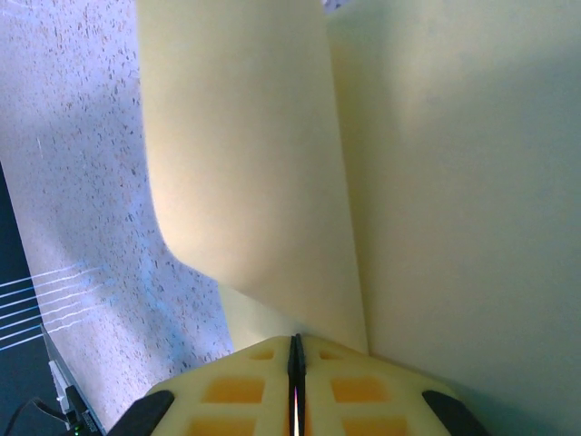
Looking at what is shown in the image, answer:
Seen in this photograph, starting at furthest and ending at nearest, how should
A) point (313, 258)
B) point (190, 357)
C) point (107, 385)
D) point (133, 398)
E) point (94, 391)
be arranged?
point (94, 391) → point (107, 385) → point (133, 398) → point (190, 357) → point (313, 258)

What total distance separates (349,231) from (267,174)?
2.1cm

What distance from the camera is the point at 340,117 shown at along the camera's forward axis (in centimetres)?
7.1

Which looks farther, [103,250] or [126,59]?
[103,250]

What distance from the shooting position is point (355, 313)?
0.259ft

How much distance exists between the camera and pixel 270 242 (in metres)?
0.083

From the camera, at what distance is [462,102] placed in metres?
0.054

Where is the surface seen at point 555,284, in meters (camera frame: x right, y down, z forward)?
(0.038, 0.009, 0.051)

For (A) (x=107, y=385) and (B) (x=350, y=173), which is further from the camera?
(A) (x=107, y=385)

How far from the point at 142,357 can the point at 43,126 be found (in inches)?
7.65

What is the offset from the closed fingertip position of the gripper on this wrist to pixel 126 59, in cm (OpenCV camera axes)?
(-6.6, -9.8, 4.4)

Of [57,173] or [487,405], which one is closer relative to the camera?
[487,405]

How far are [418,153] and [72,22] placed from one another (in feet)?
0.631

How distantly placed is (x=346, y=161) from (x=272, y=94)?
2.0 cm

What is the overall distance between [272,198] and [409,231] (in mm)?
30

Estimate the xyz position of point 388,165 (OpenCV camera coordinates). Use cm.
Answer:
(1.8, -1.0, 6.6)

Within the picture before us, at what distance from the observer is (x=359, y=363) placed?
0.073 metres

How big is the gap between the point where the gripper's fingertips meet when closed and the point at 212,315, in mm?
49

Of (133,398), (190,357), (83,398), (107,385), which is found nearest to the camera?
(190,357)

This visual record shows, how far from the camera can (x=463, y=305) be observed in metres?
0.061

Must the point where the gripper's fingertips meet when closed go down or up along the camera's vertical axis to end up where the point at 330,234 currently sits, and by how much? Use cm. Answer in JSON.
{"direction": "up", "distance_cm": 3.2}

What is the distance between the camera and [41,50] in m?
0.226

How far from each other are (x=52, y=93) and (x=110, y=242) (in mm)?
111

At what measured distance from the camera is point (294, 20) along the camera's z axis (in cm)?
6.6

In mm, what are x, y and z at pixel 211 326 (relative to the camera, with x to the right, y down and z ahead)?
(-30, 40, 134)

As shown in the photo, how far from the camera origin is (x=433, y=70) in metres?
0.056

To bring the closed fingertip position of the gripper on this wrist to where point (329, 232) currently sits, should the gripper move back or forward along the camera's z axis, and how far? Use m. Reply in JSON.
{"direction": "back", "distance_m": 0.017}
